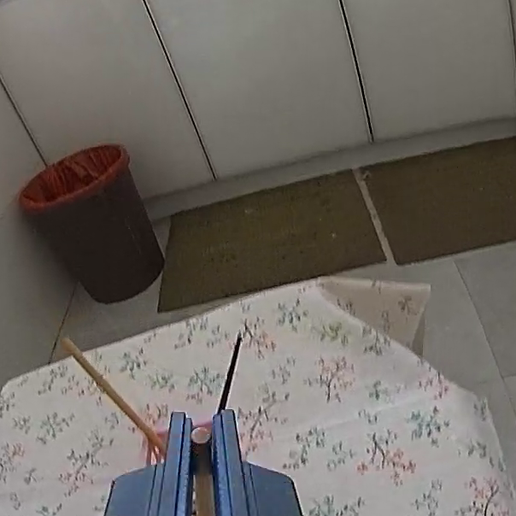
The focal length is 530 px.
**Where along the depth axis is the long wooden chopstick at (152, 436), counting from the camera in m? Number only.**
0.437

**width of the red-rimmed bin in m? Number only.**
0.225

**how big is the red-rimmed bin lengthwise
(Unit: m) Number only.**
0.368

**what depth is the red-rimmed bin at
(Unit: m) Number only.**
1.030

